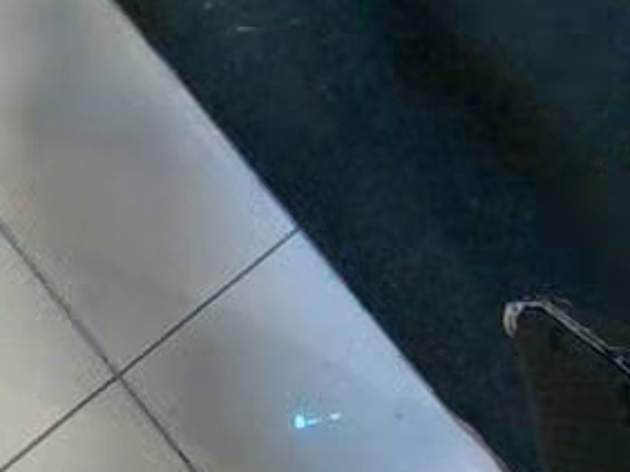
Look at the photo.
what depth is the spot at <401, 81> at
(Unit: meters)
0.696 m
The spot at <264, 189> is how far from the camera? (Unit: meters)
0.677 m
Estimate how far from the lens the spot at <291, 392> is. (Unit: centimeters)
67.0 cm
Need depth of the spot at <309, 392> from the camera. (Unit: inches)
26.5 in
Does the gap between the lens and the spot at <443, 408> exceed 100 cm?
No
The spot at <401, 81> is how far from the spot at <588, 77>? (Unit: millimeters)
143 mm
